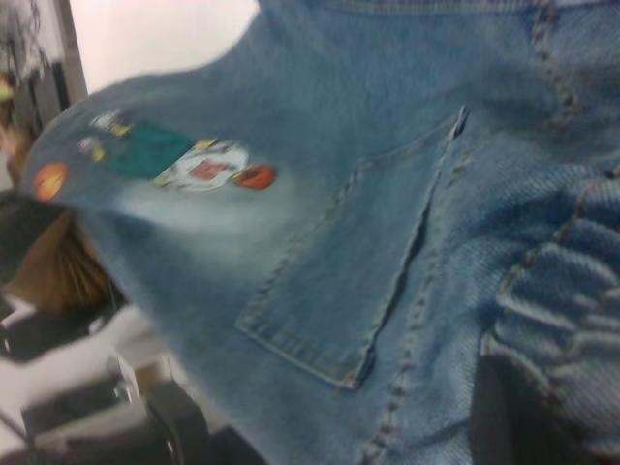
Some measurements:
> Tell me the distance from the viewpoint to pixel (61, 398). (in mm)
The depth is 3387 mm.
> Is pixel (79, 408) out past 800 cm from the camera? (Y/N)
N
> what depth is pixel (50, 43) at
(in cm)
153.1 cm, roughly.
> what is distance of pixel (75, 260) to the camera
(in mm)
That's 2180 mm.
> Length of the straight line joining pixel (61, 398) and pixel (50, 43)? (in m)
Looks like 2.448 m.
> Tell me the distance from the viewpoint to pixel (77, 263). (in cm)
Estimated at 219.8 cm.
